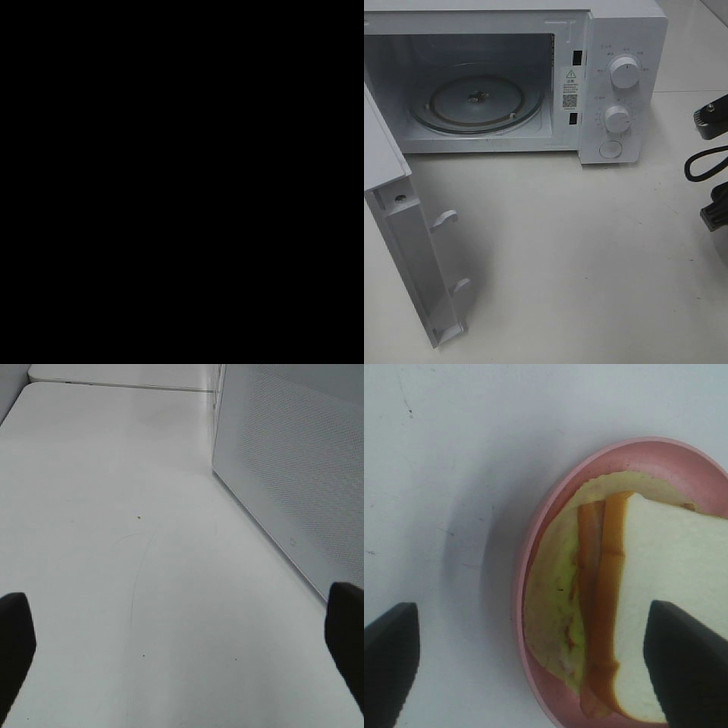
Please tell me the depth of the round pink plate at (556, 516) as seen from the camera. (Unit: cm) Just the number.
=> 21.9
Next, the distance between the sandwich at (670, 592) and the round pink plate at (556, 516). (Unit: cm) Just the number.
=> 6.4
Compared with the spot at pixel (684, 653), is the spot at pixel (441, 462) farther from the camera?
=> Yes.
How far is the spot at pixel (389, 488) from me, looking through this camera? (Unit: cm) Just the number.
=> 22.3
